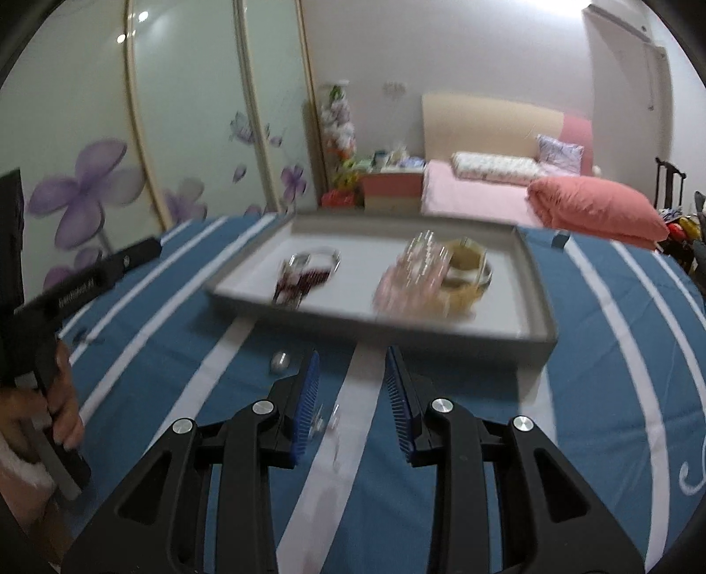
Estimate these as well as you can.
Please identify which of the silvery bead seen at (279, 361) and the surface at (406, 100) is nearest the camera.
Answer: the silvery bead seen at (279, 361)
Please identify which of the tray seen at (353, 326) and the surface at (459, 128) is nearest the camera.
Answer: the tray seen at (353, 326)
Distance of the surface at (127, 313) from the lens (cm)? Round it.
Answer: 29 centimetres
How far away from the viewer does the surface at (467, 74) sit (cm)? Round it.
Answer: 146 centimetres
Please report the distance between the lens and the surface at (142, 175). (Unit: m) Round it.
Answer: 0.71 metres
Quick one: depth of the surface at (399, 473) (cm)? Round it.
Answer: 13 centimetres
